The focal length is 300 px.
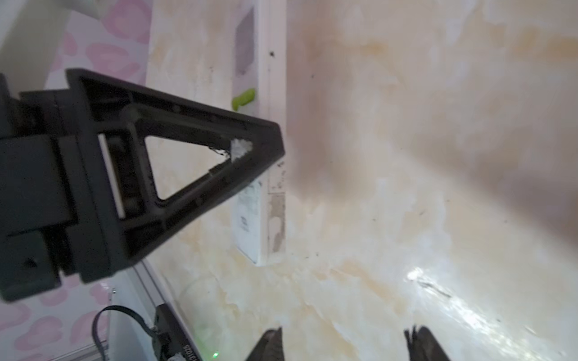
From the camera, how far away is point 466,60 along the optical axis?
13.1 cm

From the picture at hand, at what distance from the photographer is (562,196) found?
0.106 meters

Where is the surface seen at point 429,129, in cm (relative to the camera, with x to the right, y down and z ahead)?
(7.4, -2.5, 14.7)

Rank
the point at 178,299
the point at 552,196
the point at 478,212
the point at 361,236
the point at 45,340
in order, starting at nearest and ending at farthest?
the point at 552,196, the point at 478,212, the point at 361,236, the point at 178,299, the point at 45,340

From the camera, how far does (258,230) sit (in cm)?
16.1

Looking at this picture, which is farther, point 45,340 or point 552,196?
point 45,340

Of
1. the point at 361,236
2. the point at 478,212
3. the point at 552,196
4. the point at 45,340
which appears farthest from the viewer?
the point at 45,340

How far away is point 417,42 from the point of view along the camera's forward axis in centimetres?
14.9

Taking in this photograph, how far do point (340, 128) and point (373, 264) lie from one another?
3.27 inches

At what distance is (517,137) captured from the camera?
4.60 inches

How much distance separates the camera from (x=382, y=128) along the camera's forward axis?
6.67 inches

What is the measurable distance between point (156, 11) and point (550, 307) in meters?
0.467

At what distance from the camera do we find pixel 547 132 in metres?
0.108

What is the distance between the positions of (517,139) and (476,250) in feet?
0.171

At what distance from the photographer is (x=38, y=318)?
588mm

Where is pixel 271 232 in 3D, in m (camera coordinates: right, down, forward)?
(-0.007, 0.025, 0.163)

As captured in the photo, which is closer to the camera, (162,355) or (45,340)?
(162,355)

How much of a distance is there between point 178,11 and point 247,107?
25.2 centimetres

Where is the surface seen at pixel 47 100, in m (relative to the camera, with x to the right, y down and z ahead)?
(-0.084, -0.027, 0.125)

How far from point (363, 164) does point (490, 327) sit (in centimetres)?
10.3

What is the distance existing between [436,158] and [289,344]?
18.3 centimetres

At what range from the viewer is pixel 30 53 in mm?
144

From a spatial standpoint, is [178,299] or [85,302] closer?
[178,299]
